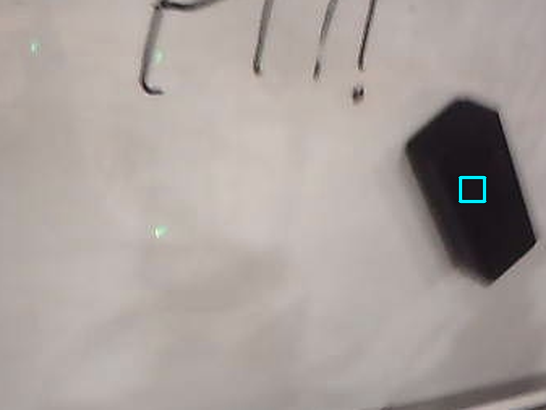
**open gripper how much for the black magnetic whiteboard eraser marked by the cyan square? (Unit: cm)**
5.9 cm

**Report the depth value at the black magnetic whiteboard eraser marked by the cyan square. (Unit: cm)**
44.4 cm

